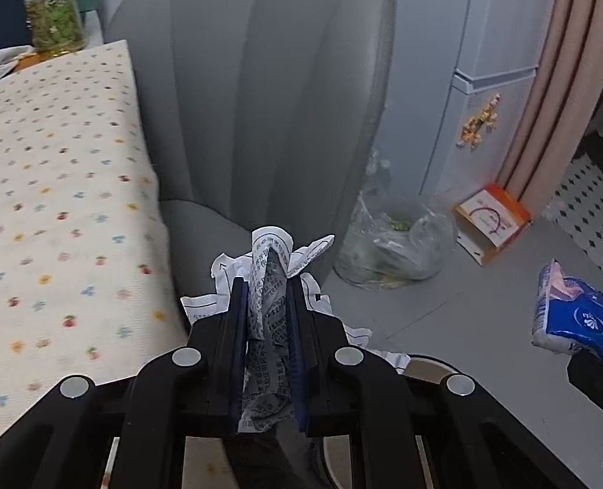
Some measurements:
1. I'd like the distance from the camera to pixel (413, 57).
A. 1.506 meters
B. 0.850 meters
B. 0.850 meters
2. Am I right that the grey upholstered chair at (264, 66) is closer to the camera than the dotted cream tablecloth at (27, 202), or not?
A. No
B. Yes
A. No
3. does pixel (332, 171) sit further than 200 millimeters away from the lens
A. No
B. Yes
B. Yes
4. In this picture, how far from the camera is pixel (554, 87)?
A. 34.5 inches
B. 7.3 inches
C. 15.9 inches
A. 34.5 inches
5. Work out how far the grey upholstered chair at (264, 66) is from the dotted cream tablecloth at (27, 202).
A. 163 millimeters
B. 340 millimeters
B. 340 millimeters
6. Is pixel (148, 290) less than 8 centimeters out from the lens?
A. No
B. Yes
A. No
